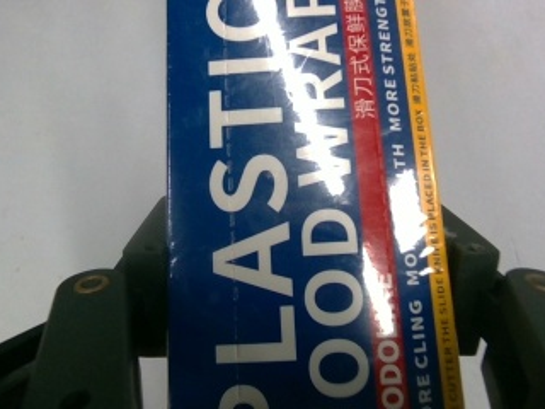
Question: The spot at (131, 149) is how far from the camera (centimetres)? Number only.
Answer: 16.6

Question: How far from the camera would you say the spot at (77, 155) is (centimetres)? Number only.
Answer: 16.6

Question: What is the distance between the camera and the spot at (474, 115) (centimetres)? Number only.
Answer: 16.4

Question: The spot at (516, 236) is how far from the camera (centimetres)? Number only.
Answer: 15.4

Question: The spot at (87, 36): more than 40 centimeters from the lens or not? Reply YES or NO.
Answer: NO

